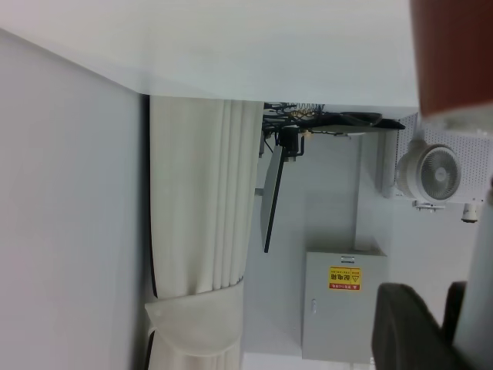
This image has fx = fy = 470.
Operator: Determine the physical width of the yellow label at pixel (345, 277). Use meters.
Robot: approx. 0.219 meters
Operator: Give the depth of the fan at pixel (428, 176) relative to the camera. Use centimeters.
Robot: approx. 283.8 centimeters
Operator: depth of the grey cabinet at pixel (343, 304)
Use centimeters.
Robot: approx. 328.0 centimeters
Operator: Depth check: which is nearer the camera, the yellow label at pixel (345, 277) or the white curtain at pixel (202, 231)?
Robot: the white curtain
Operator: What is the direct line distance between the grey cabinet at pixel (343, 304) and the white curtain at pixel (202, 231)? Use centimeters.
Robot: approx. 275.6 centimeters
